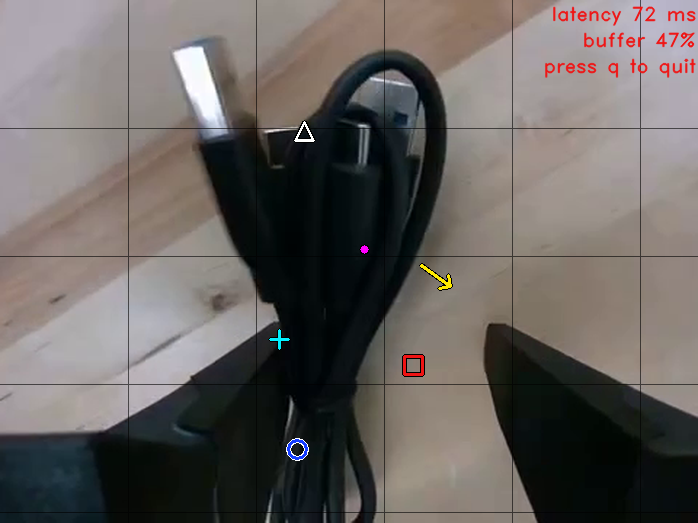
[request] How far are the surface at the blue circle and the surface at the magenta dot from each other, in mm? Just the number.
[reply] 50
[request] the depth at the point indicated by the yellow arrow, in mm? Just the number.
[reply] 105
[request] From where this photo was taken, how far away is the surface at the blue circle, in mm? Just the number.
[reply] 106
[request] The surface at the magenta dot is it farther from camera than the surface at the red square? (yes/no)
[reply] No
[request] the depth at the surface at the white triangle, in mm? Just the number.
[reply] 88
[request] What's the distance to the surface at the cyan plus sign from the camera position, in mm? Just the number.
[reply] 95
